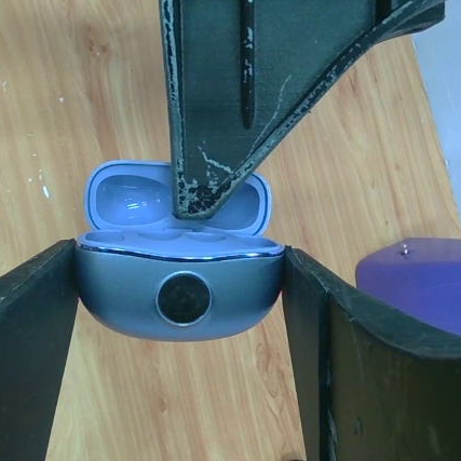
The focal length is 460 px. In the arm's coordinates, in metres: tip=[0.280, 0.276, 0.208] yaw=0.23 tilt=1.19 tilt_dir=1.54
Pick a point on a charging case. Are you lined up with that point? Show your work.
Charging case: pixel (178, 276)
Going straight down, the gripper lands at: (179, 255)
Gap right in the picture ≈ -0.010 m
Gap up in the picture ≈ -0.008 m
Picture right, in the arm's axes = (cos(yaw), sin(yaw)) = (cos(0.23), sin(0.23)) = (0.974, 0.228)
Picture up, in the arm's axes = (-sin(yaw), cos(yaw)) = (-0.228, 0.974)
Move = gap right · picture right + gap up · picture up = -0.010 · (0.974, 0.228) + (-0.008) · (-0.228, 0.974) = (-0.008, -0.010) m
Target = tip + move = (0.280, 0.276) + (-0.008, -0.010) = (0.272, 0.266) m
Distance to move = √((-0.008)² + (-0.010)²) = 0.013 m
Lined up (within 0.02 m)? 0.013 < 0.02, so yes
